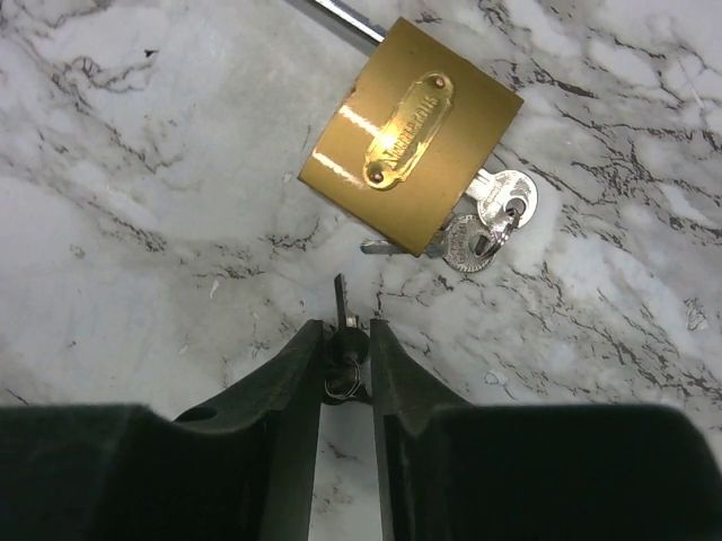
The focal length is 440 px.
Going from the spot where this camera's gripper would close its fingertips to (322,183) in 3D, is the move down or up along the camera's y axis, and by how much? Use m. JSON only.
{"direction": "up", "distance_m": 0.047}

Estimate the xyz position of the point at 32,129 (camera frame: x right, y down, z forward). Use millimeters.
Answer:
(-115, -50, 152)

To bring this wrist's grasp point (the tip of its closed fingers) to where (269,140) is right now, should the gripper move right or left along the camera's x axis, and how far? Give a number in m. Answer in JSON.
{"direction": "left", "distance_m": 0.026}

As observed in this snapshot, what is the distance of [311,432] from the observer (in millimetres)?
105

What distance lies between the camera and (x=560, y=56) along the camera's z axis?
0.456 feet

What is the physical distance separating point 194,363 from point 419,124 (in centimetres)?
11.2

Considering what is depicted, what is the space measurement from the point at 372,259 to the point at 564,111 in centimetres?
7.8

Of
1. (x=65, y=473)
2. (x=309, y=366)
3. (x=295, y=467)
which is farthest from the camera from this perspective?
(x=309, y=366)

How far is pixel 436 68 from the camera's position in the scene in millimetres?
129

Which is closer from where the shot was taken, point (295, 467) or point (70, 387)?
point (295, 467)

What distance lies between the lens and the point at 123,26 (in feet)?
0.478

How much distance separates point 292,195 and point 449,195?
0.173 feet

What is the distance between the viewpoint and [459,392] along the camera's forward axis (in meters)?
0.154

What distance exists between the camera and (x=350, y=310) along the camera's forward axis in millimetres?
153

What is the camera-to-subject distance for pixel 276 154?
14.8 centimetres

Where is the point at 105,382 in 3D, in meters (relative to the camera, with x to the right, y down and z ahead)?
(-0.095, 0.040, 0.161)

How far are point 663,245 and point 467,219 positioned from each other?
6.5 cm

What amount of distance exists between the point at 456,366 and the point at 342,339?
0.133 ft

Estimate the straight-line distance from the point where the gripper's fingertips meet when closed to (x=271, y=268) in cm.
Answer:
3.3

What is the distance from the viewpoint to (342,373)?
154 mm

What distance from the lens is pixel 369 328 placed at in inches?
5.52

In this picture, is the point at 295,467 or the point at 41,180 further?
the point at 41,180

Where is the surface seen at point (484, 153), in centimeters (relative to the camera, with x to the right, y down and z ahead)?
(3.5, -3.5, 12.9)

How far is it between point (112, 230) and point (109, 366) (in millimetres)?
50

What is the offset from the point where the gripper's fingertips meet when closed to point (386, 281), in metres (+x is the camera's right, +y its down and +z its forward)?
(0.014, -0.017, 0.002)

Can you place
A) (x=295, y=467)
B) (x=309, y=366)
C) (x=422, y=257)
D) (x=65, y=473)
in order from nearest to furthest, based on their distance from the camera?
(x=65, y=473)
(x=295, y=467)
(x=309, y=366)
(x=422, y=257)

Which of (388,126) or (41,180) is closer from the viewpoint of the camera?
(388,126)
